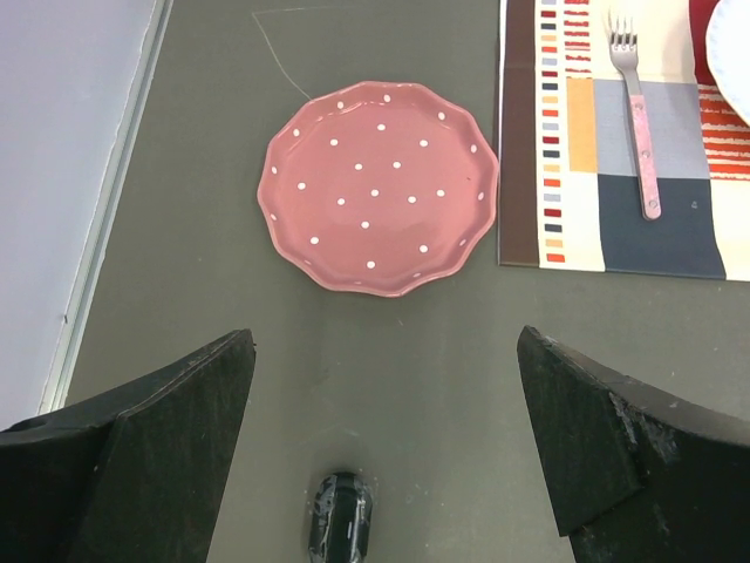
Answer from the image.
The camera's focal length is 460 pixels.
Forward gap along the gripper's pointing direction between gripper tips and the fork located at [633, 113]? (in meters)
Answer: 0.289 m
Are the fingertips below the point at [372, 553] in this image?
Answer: Nope
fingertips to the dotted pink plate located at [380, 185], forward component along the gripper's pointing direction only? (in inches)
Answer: 9.1 in
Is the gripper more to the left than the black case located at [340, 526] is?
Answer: Nope
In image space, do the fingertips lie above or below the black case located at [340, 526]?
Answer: Above
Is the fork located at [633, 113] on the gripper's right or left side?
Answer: Right
